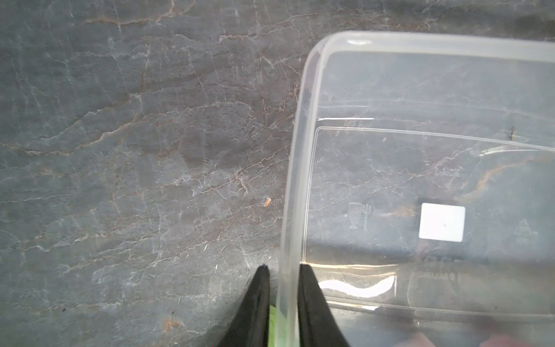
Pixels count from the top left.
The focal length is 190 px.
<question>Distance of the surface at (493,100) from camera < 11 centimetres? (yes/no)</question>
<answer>No</answer>
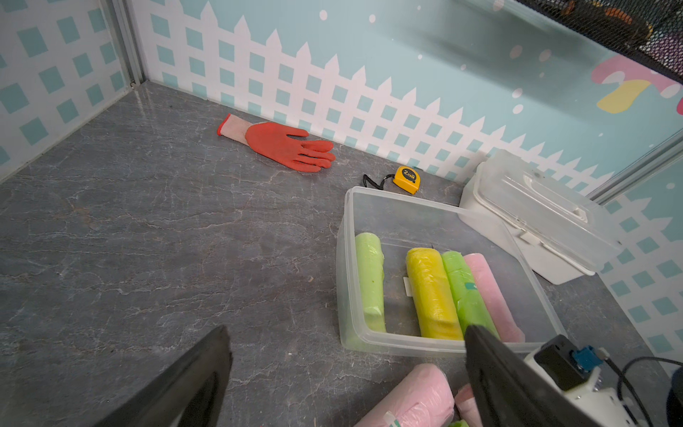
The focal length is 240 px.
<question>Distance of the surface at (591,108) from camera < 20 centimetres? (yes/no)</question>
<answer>No</answer>
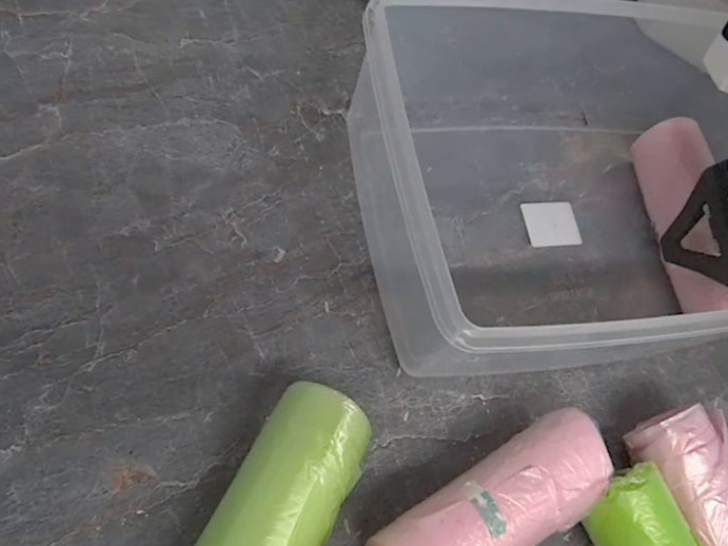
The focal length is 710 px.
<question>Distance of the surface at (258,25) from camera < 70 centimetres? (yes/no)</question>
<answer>Yes</answer>
